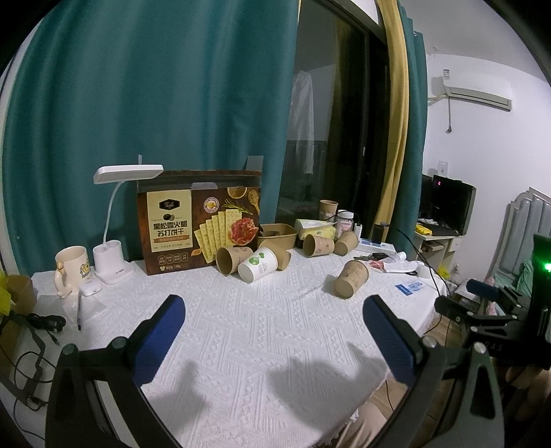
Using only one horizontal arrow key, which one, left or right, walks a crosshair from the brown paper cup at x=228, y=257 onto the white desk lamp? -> left
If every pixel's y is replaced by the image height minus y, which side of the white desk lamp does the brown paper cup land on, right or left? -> right
